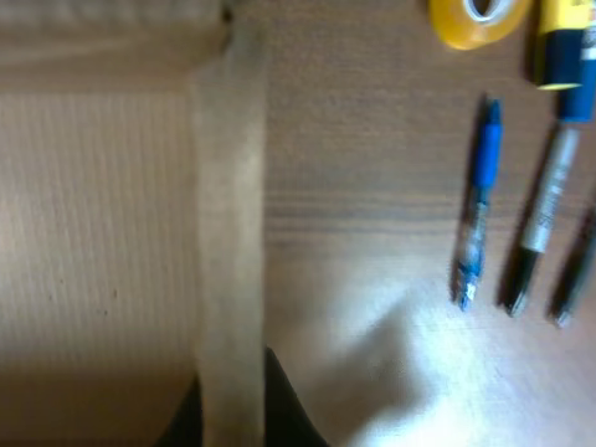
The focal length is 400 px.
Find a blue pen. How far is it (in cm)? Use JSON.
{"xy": [488, 150], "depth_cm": 26.6}
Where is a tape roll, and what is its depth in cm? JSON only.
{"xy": [468, 29], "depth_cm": 24.4}
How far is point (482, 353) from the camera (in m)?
0.305
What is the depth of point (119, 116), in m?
0.242
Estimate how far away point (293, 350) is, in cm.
28.3
